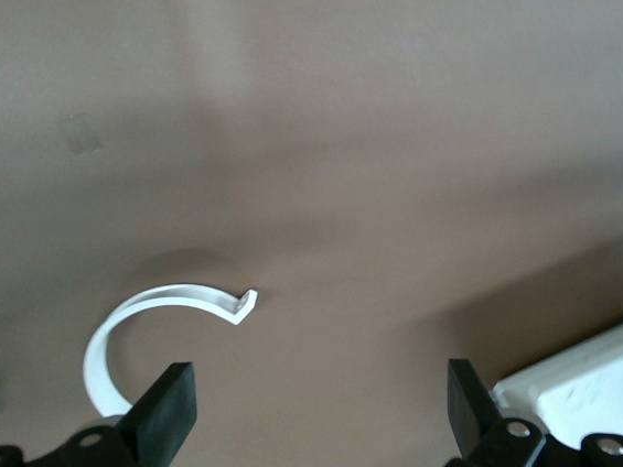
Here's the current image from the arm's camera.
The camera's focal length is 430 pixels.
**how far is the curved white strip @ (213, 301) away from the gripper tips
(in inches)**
9.9

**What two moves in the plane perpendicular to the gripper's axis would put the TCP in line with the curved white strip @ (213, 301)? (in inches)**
left by 4.5 / down by 1.7

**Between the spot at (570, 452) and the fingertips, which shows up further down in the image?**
the spot at (570, 452)

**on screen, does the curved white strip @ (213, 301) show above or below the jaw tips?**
above

